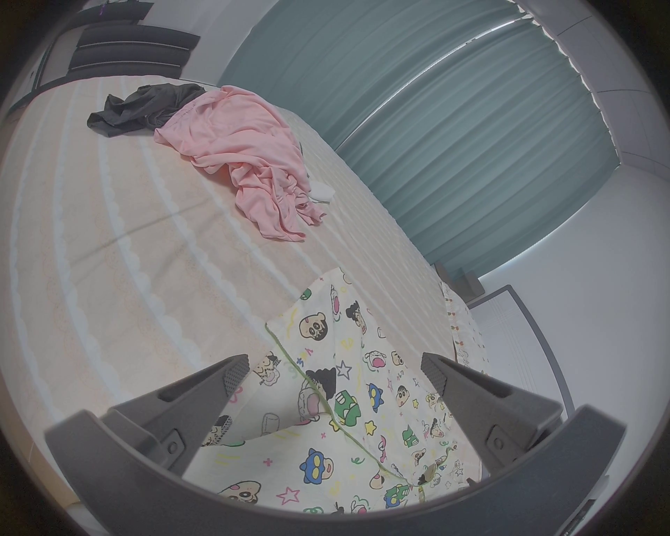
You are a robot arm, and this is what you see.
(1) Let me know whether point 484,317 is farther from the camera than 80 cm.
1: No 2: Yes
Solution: 2
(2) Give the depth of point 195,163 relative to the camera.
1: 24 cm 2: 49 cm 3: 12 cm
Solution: 1
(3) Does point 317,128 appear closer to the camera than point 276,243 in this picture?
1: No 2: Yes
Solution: 1
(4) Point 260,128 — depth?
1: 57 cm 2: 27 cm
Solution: 2
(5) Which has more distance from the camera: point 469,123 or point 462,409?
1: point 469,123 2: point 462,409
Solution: 1
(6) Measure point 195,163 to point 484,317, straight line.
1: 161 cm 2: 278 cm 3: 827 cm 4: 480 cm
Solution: 1
